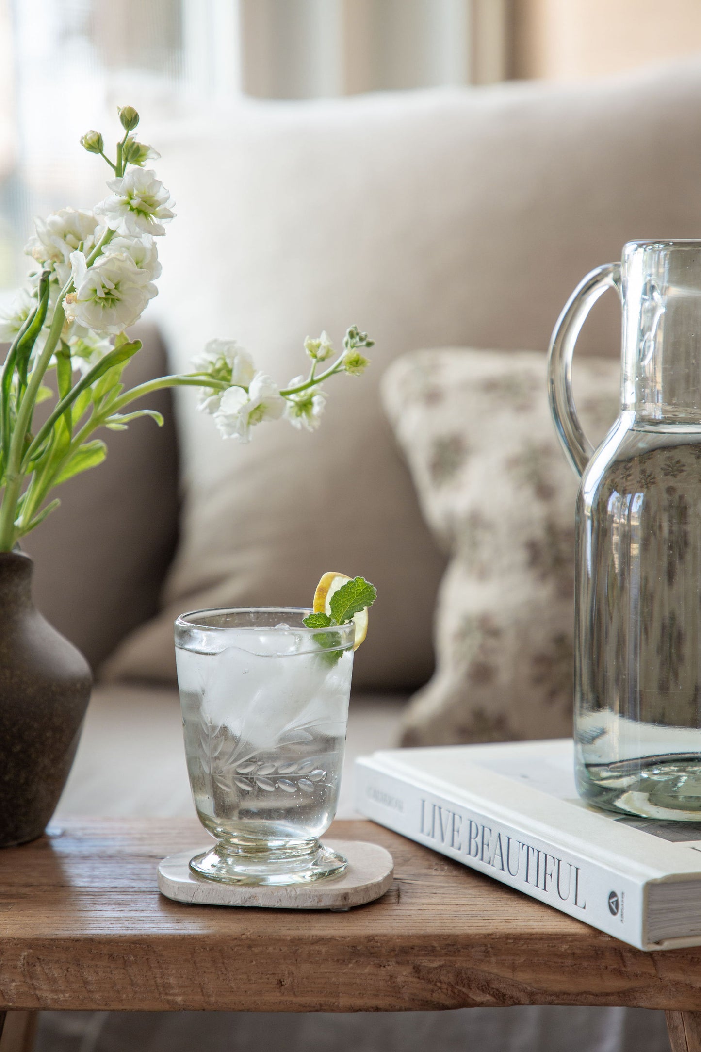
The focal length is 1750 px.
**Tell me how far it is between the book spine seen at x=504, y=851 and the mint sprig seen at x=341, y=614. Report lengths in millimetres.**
138

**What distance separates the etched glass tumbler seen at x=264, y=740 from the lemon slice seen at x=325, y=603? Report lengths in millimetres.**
76

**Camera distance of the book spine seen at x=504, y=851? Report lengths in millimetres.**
831

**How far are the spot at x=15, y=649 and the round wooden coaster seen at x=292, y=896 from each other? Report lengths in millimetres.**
209

